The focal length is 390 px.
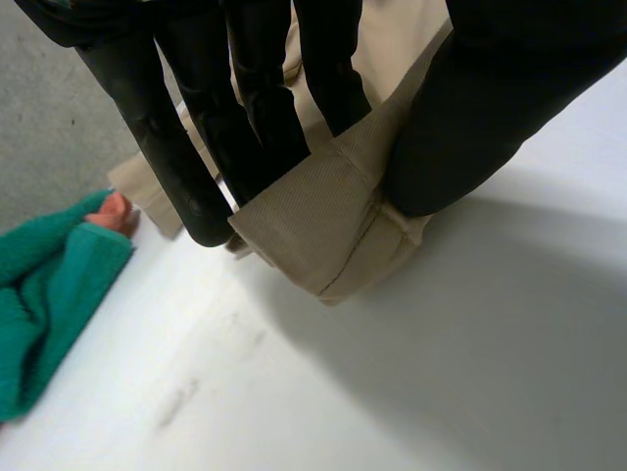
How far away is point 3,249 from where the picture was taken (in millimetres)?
310

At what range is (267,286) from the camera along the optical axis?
0.596 feet

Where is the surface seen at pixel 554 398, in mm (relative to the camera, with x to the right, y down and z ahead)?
(60, 40, 96)

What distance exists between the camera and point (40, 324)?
296 millimetres

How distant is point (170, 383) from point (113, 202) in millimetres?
232

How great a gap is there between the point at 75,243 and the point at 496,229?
0.328 m

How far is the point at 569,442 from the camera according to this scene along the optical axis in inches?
3.51

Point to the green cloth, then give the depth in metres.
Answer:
[44,295], 0.313 metres

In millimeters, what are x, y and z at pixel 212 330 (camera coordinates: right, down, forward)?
(-49, 44, 186)

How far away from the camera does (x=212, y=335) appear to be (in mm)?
183

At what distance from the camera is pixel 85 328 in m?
0.297

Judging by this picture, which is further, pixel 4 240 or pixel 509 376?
pixel 4 240

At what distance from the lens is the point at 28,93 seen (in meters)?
0.560

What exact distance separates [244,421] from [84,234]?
0.853ft

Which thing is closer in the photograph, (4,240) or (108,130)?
(4,240)

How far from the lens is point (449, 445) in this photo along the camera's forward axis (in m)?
0.102

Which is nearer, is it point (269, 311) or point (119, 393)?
point (269, 311)
